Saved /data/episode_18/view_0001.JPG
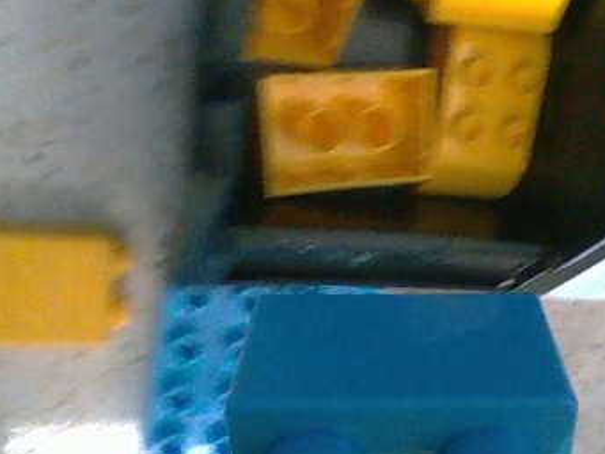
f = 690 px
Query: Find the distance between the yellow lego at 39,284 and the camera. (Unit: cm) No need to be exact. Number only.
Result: 19
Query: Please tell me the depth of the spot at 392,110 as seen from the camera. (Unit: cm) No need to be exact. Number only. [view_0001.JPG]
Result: 20
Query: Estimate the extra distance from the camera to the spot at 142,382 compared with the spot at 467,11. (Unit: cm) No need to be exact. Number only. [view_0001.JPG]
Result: 4
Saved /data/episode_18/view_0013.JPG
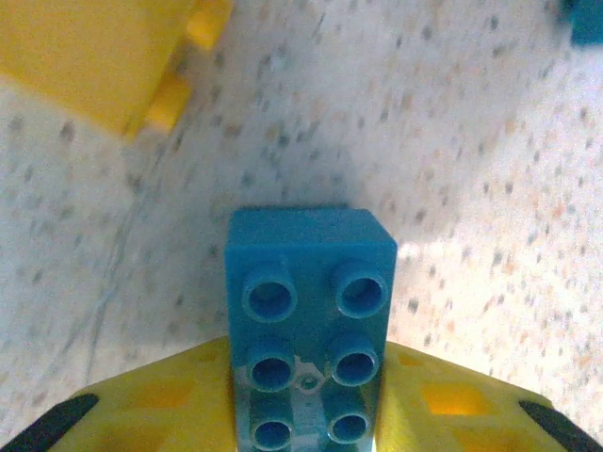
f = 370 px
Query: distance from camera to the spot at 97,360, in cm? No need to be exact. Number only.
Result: 10
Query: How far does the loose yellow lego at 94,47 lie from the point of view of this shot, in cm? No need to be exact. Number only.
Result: 5
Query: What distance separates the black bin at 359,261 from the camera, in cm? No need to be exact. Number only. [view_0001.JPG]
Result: 19
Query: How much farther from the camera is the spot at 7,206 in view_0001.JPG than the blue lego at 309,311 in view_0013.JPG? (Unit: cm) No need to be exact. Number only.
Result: 13
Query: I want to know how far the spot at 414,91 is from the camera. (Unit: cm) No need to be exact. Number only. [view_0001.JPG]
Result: 20
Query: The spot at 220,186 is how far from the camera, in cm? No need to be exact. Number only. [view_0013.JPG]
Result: 8
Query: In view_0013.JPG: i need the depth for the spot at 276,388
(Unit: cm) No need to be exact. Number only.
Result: 7
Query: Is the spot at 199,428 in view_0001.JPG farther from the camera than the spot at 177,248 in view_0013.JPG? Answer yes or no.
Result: Yes.
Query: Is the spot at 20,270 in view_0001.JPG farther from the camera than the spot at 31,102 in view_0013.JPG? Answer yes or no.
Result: Yes.
